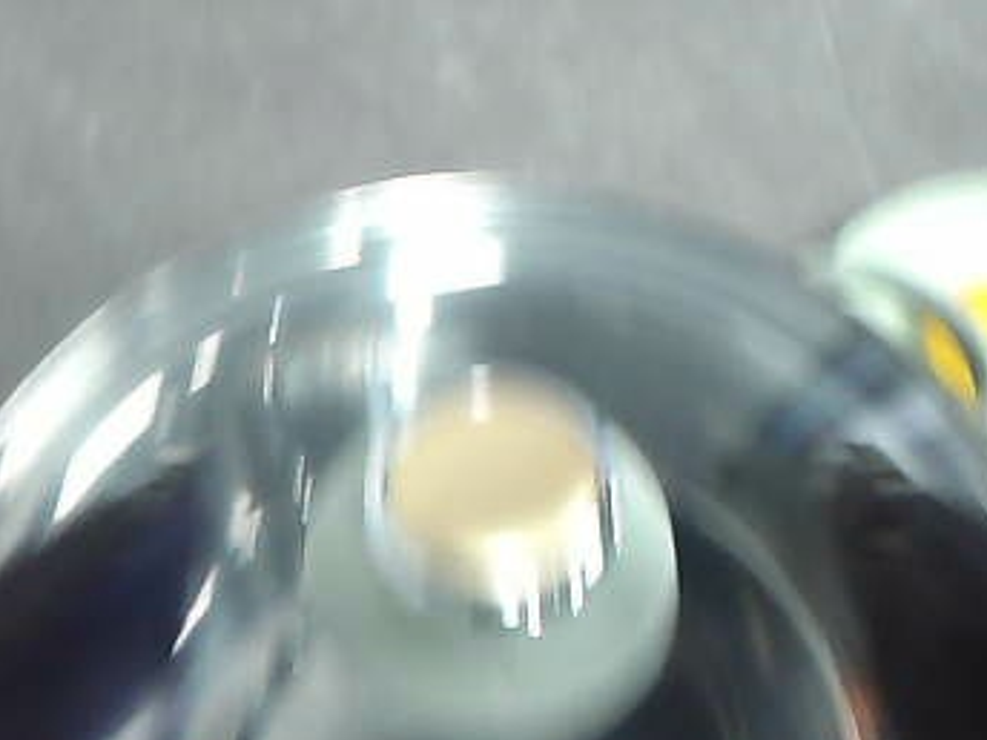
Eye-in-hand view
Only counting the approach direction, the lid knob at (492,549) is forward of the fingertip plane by 70 millimetres.
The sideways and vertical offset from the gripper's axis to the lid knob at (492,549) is 5 millimetres to the left and 54 millimetres down.
